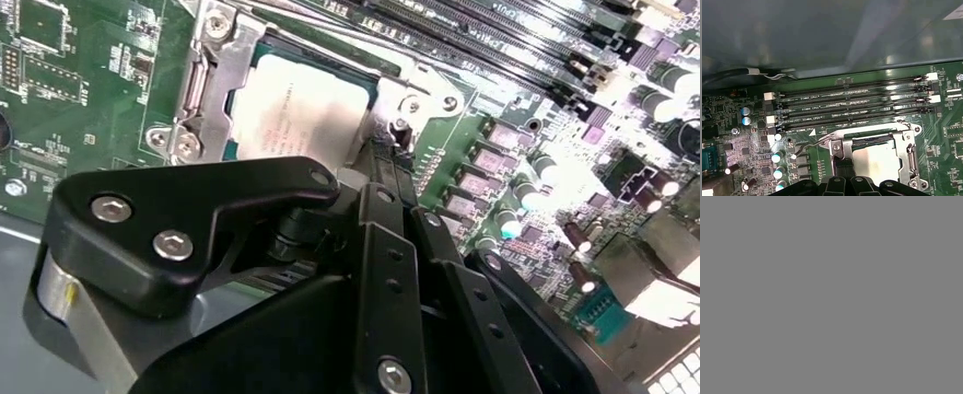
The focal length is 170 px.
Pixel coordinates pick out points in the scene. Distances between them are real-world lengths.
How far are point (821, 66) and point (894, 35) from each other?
7.1cm

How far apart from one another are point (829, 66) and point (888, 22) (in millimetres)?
78

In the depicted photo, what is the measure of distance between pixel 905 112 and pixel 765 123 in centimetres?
13.7

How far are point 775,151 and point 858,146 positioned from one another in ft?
0.261

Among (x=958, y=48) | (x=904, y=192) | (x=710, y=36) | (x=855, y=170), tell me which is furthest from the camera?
(x=855, y=170)

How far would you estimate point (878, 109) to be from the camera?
16.9cm

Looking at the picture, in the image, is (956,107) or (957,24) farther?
(956,107)

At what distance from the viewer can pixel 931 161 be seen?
17.2 cm

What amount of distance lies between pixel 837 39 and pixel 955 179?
0.613 feet

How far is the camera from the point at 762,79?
0.502 feet

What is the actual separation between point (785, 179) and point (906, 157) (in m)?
0.119

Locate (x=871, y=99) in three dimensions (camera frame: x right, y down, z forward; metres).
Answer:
(0.038, 0.001, 0.169)

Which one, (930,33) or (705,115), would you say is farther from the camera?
(705,115)

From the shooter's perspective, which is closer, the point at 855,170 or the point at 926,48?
the point at 926,48

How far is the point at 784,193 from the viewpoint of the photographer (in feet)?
0.306

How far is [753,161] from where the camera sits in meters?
0.166

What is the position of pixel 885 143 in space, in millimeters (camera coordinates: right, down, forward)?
(50, 43, 162)

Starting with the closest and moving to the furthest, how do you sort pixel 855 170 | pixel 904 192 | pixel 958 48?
1. pixel 904 192
2. pixel 958 48
3. pixel 855 170

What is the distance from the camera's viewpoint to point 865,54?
11.5 cm

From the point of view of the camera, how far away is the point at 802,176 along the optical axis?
16.3 cm

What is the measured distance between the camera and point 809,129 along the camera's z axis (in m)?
0.168

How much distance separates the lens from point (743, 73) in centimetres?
11.7

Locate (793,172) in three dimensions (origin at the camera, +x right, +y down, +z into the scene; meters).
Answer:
(-0.037, 0.072, 0.166)
